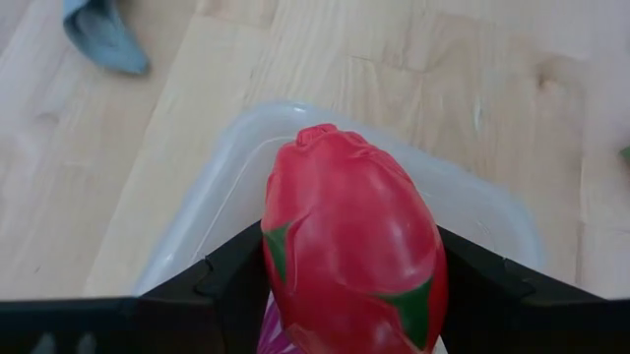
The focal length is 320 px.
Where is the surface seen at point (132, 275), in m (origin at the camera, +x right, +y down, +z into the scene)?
(-0.088, 0.046, 0.150)

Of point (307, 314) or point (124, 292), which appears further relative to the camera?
point (124, 292)

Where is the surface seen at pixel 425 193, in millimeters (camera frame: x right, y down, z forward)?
(56, 7, 163)

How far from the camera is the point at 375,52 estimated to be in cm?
18.2

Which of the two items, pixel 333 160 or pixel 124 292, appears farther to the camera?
pixel 124 292

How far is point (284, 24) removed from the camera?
0.184 metres

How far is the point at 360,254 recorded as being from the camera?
70 mm

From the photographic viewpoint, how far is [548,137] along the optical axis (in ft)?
0.567

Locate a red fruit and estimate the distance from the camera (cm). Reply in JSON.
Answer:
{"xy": [350, 257], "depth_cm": 7.0}

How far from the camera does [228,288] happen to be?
0.206 feet

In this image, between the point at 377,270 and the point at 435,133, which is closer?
the point at 377,270

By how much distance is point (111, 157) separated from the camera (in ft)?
0.535

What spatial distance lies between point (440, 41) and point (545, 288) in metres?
0.163

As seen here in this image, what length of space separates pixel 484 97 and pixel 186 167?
16.6 cm

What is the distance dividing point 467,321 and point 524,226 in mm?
111

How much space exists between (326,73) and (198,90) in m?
0.071

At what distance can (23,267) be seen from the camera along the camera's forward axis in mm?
149

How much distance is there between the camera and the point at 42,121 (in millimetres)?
166
